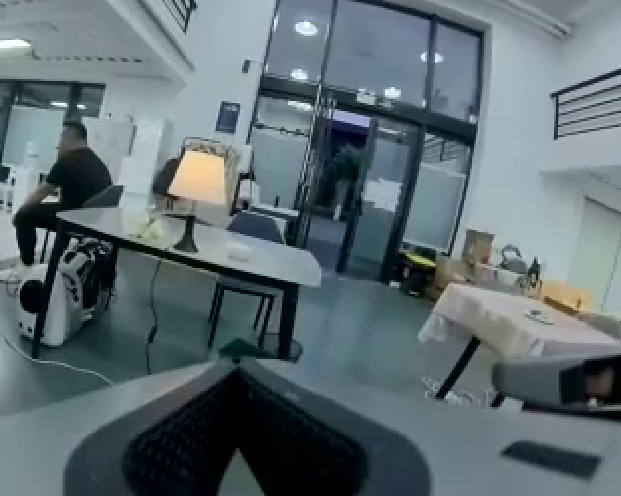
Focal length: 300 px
* **the spot at (239, 193) z-depth:** 3.83 meters
* **range to the spot at (308, 0):** 3.99 meters
* **depth of the spot at (167, 157):** 3.78 meters
* **camera range to the spot at (153, 352):** 1.48 meters
